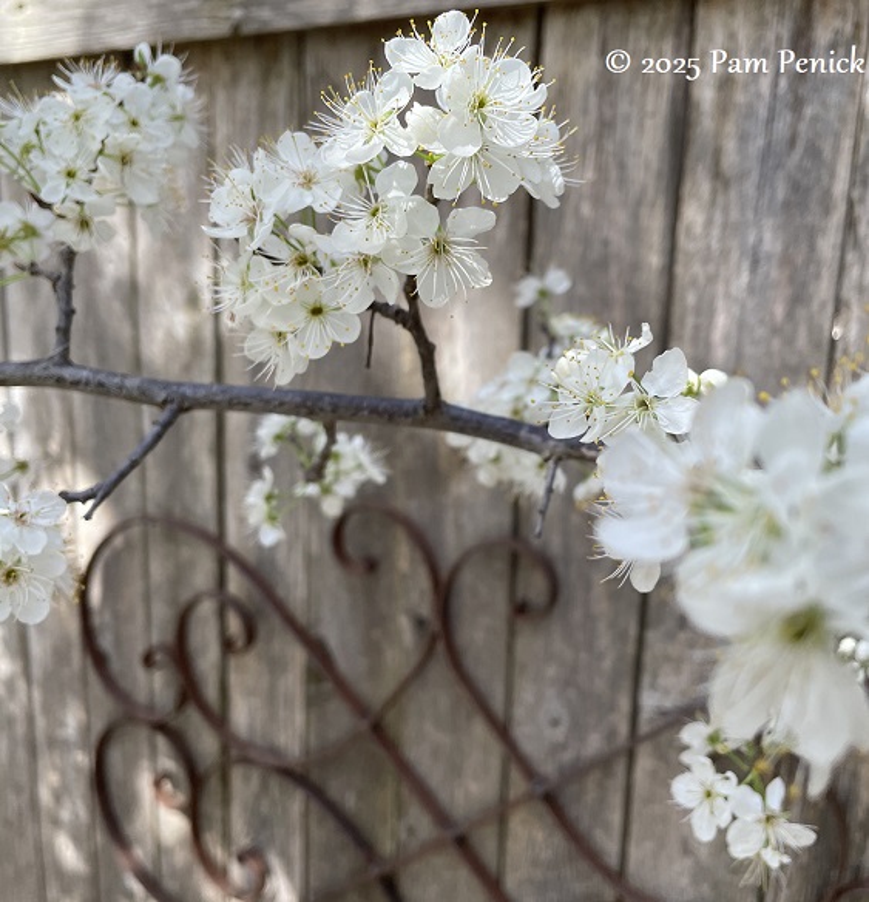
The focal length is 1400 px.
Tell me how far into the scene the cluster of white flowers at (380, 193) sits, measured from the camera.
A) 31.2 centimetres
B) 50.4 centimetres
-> A
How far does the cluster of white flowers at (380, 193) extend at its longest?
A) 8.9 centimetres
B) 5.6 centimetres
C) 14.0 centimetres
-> A
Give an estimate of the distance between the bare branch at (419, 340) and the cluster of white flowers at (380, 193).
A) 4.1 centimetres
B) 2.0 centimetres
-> A
